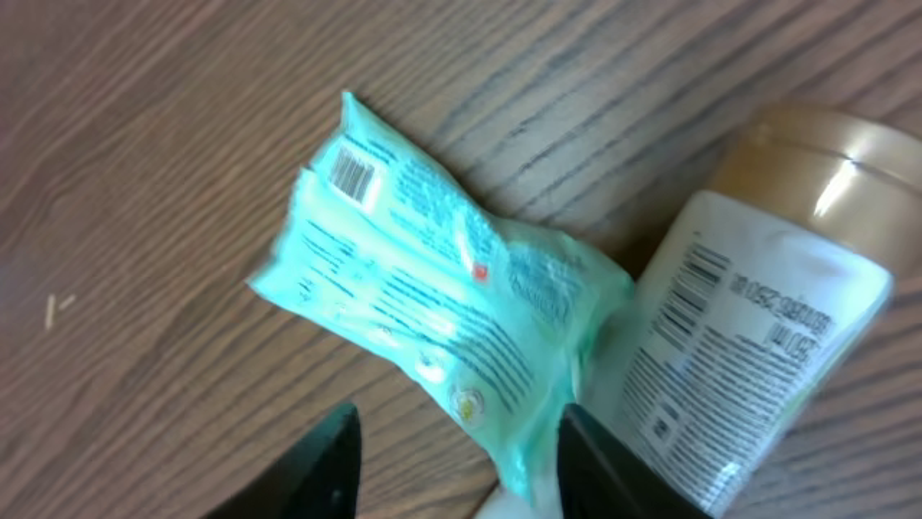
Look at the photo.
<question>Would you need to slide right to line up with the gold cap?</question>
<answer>Yes</answer>
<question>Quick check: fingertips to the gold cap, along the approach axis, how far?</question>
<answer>Approximately 1.2 inches</answer>
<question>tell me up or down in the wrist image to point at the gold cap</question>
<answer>Up</answer>
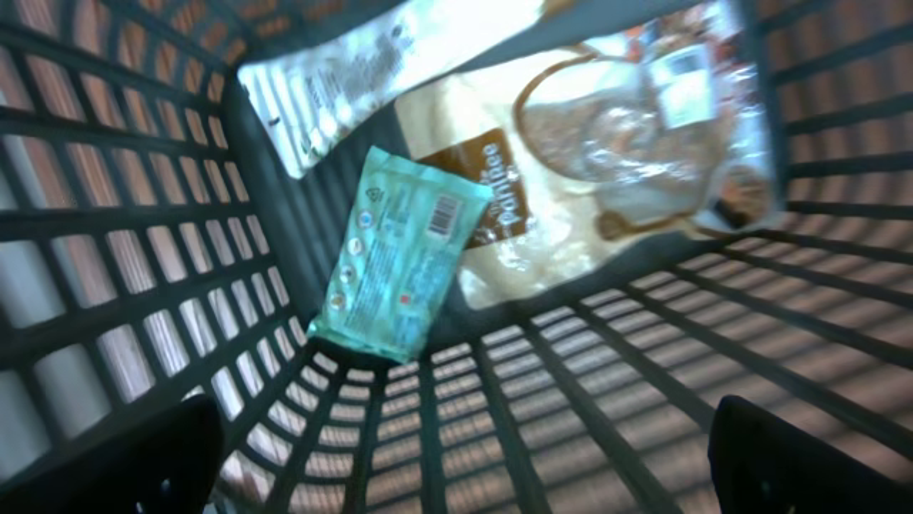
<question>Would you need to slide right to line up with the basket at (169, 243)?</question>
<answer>No</answer>
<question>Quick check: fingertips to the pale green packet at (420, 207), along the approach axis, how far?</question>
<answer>Approximately 8.6 inches</answer>
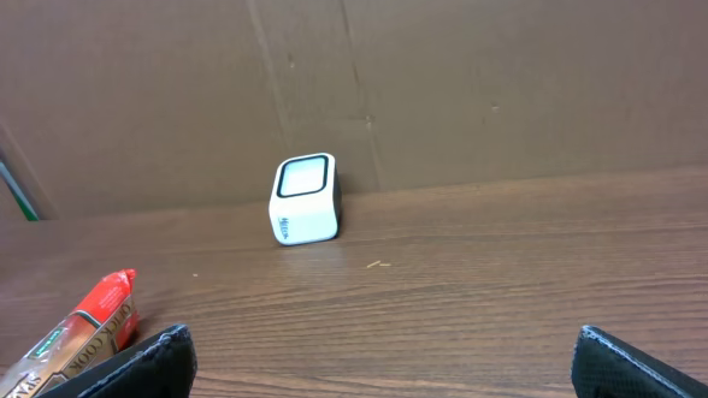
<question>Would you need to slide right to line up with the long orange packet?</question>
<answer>No</answer>
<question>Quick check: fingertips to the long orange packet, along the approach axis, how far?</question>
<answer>Approximately 7.8 inches</answer>
